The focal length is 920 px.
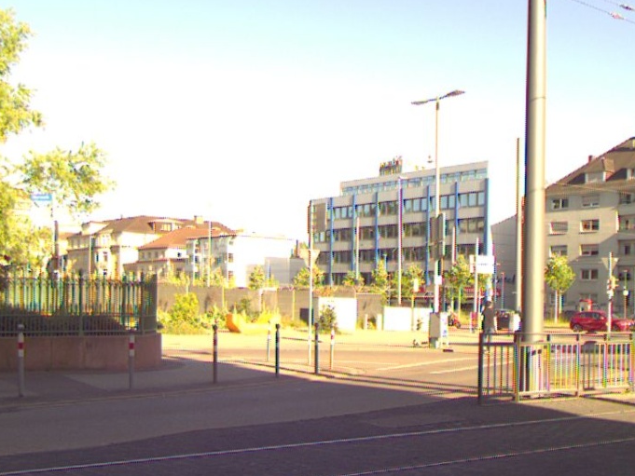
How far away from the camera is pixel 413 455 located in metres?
8.22

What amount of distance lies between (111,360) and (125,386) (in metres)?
3.48

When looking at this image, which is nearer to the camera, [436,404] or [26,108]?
[436,404]

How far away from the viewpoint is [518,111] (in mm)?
14175

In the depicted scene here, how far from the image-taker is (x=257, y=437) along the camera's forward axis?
354 inches

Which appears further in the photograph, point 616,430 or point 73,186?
point 73,186

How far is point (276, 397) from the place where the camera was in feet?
43.4

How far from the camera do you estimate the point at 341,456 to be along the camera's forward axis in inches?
313

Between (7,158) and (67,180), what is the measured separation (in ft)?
13.6

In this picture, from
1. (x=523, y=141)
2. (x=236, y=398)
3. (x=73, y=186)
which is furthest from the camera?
(x=73, y=186)

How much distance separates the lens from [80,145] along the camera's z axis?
60142mm

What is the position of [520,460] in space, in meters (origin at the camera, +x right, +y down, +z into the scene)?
(1.71, 1.82, 7.78)

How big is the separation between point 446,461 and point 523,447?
1366 millimetres

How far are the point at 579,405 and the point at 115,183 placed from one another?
171 feet

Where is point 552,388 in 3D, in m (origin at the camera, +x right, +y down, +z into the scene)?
(3.55, 2.22, 14.09)

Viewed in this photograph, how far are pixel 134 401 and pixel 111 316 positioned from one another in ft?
21.0

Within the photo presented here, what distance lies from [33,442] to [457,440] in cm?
414

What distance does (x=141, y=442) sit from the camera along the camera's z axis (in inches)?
330

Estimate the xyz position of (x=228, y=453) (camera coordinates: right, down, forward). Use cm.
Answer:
(-79, 184, 801)

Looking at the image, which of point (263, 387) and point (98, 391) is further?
point (263, 387)

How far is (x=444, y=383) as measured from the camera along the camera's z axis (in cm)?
1517

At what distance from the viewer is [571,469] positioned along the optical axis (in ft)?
24.8

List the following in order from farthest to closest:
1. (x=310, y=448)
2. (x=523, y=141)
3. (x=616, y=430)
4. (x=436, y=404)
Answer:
(x=523, y=141) → (x=436, y=404) → (x=616, y=430) → (x=310, y=448)
